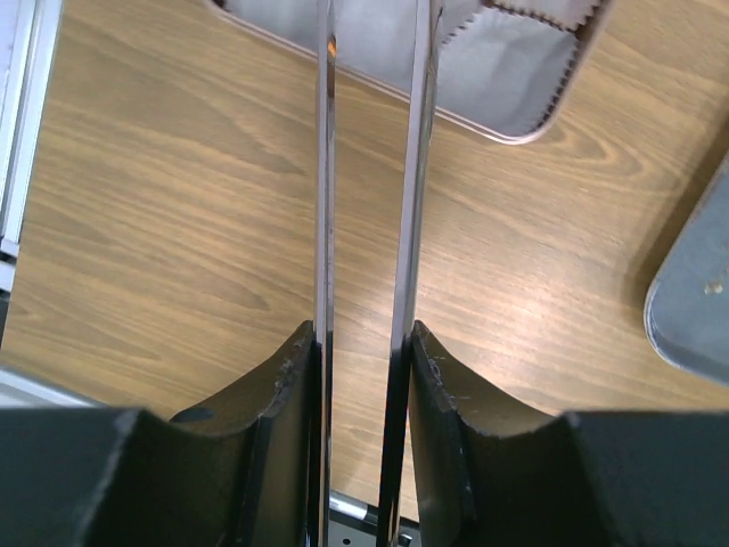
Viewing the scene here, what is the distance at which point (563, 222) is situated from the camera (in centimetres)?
27.9

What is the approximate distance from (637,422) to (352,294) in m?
0.27

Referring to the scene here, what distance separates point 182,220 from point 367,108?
0.14 meters

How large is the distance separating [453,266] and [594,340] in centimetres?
10.9

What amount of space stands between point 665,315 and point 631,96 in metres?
0.14

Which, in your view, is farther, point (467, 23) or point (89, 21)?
point (89, 21)

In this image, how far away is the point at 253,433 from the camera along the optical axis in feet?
0.20

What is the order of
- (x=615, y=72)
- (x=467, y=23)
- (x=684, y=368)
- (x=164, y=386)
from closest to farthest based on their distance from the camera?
1. (x=467, y=23)
2. (x=615, y=72)
3. (x=684, y=368)
4. (x=164, y=386)

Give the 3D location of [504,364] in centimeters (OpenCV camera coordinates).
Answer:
(9.4, 6.0, 30.7)

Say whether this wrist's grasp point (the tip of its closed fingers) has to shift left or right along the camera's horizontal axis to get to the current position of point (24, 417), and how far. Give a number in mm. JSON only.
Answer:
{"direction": "left", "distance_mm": 25}

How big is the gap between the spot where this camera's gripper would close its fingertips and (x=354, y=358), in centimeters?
16.8

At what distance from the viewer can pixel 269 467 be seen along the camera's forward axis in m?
0.07

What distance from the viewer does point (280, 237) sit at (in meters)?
0.29

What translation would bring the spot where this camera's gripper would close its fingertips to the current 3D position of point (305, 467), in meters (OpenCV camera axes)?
(-0.013, 0.026, -0.047)

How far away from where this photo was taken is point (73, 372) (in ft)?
1.08

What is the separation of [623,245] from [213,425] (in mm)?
287

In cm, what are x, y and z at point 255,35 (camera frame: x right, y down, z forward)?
(-6.6, -14.1, 25.8)

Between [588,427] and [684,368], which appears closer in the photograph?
[588,427]

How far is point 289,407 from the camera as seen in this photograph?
3.25 inches

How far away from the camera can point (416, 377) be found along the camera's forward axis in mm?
104

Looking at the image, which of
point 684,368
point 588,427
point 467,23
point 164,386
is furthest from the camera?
point 164,386

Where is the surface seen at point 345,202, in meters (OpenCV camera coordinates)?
(-0.014, -0.047, 0.283)

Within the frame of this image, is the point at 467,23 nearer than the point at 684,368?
Yes

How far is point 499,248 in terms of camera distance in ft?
0.94

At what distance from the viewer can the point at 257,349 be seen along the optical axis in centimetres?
31.4

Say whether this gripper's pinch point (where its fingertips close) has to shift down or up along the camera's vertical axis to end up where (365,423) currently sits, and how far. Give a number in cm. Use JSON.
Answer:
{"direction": "down", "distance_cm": 9.0}
